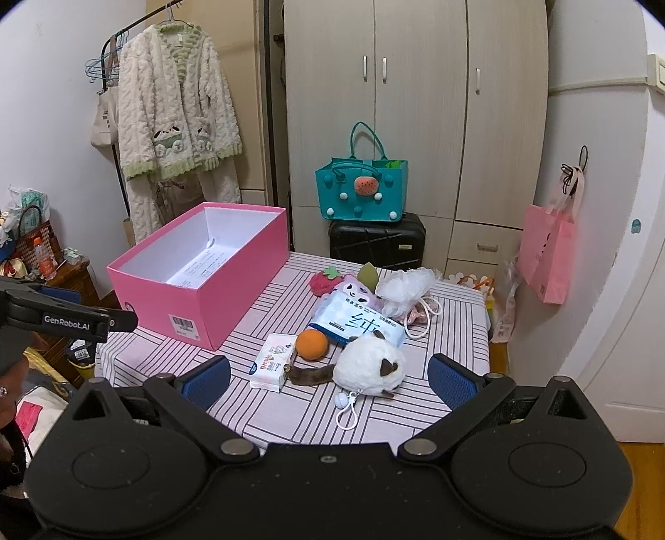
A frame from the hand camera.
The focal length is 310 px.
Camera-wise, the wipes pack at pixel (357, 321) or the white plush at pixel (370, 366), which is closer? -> The white plush.
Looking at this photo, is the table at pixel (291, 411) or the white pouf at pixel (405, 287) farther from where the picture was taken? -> The white pouf.
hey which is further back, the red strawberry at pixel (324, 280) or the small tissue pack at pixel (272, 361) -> The red strawberry.
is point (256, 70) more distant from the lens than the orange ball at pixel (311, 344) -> Yes.
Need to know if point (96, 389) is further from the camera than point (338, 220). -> No.
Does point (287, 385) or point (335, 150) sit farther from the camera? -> Point (335, 150).
